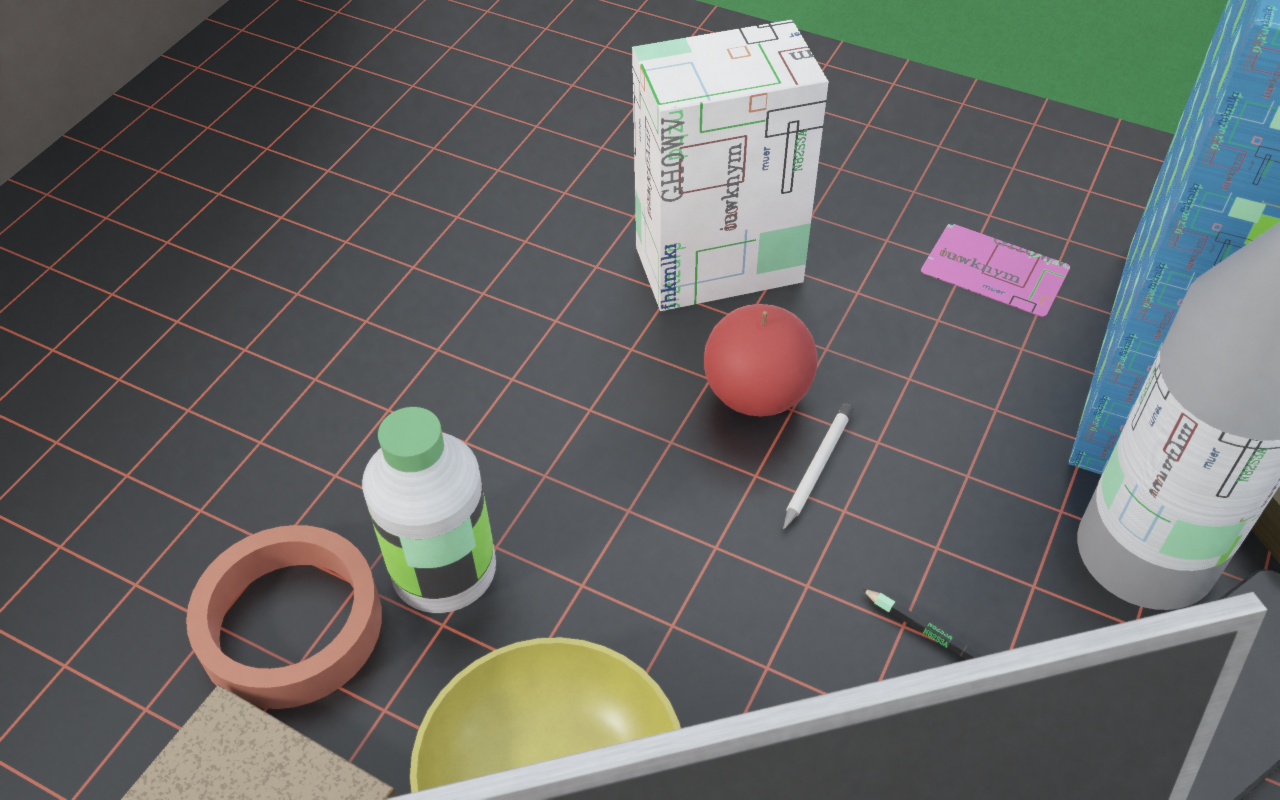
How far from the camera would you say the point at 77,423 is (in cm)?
77.0

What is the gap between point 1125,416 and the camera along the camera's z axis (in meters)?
0.694

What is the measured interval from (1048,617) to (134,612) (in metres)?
0.493

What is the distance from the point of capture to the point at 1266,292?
52.5 centimetres

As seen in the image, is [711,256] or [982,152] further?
[982,152]

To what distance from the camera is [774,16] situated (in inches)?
90.66

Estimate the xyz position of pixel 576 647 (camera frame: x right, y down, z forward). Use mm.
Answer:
(-32, 123, 630)

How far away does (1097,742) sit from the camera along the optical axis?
454mm

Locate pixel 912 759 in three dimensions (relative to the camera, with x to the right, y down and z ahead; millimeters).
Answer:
(93, 122, 431)

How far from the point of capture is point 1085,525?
69.4cm

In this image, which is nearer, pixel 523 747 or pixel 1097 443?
pixel 523 747

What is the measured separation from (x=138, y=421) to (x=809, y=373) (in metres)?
0.406

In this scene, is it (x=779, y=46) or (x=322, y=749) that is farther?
(x=779, y=46)

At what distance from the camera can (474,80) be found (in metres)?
0.979

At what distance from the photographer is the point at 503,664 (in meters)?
0.632

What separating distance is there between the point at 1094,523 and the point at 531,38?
1.933 feet

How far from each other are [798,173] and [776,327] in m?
0.101

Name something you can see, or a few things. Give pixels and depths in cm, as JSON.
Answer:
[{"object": "box", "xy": [725, 161], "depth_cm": 73.8}, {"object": "card", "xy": [996, 269], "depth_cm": 84.2}]
